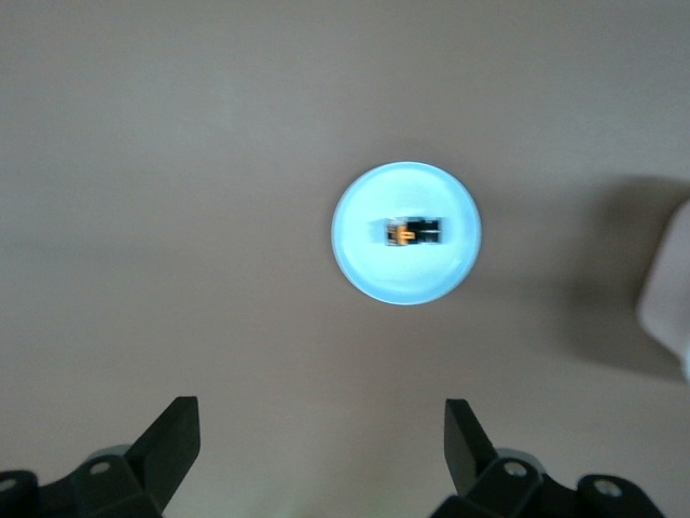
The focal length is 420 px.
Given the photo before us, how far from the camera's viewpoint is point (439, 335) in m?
0.59

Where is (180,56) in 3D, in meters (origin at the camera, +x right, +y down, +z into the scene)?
(-0.214, -0.264, 0.529)

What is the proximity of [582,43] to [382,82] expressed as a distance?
0.24 meters

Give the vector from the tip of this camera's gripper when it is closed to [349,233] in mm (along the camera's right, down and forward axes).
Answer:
(12, -102, 393)

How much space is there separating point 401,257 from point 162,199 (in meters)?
0.34

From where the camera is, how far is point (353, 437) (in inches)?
25.10

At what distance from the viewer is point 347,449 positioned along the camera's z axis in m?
0.64

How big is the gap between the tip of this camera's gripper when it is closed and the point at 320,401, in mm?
487

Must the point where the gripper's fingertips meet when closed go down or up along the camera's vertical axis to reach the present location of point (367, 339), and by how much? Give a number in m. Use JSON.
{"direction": "down", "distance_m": 0.046}

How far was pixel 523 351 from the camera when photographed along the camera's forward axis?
582mm

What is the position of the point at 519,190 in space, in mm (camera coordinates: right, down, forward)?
(218, -93, 532)

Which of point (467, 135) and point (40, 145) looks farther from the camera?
point (40, 145)

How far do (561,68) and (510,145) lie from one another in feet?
0.34

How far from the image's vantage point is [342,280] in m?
0.58

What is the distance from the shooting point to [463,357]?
59.2 centimetres

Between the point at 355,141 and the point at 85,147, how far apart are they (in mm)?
371

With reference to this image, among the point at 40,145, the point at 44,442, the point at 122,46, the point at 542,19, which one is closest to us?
the point at 542,19

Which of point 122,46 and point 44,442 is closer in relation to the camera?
point 122,46

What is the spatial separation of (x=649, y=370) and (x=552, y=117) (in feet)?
1.22

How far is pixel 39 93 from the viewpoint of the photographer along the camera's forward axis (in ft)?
1.82

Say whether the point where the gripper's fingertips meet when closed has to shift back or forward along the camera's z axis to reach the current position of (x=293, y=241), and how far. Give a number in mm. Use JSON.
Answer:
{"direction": "forward", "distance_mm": 409}

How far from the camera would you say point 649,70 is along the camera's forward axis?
19.16 inches

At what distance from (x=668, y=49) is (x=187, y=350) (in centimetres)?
73.5

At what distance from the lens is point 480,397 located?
60.4 cm

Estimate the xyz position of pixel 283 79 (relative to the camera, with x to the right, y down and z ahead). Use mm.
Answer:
(-82, -232, 525)

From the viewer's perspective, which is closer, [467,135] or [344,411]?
[467,135]

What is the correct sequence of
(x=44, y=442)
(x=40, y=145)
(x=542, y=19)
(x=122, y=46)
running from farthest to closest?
(x=44, y=442) > (x=40, y=145) > (x=122, y=46) > (x=542, y=19)
